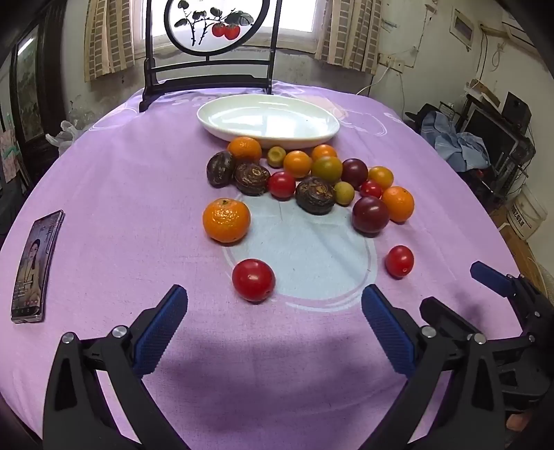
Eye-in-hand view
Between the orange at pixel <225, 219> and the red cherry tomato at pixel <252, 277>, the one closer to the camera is the red cherry tomato.
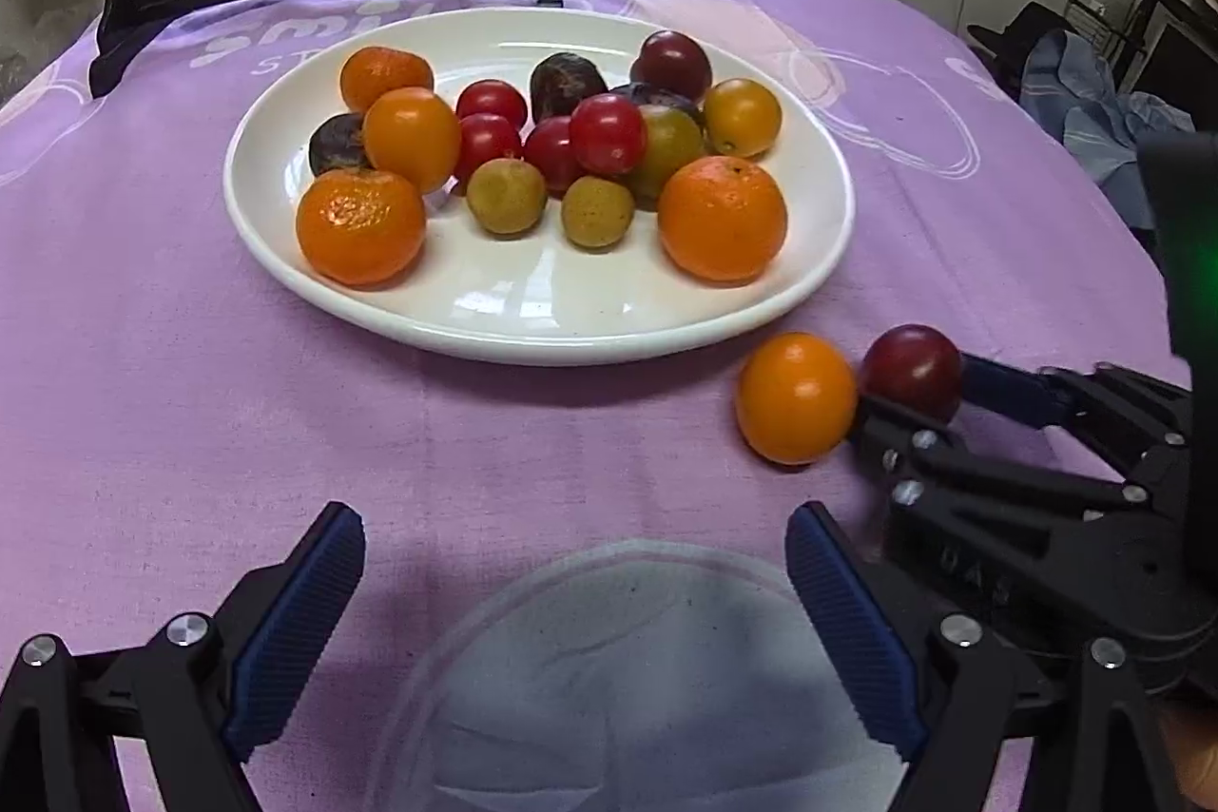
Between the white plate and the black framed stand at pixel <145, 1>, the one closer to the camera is the white plate.
